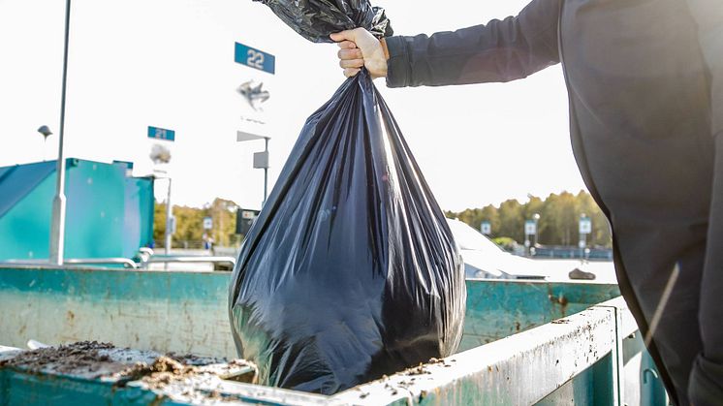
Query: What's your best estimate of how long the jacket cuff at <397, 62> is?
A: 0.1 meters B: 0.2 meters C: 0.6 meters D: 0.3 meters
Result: A: 0.1 meters
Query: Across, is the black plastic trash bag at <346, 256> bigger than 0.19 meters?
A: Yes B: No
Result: A: Yes
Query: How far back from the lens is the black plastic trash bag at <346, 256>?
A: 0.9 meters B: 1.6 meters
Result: B: 1.6 meters
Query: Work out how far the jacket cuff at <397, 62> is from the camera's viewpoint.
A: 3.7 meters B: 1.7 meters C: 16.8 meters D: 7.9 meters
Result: B: 1.7 meters
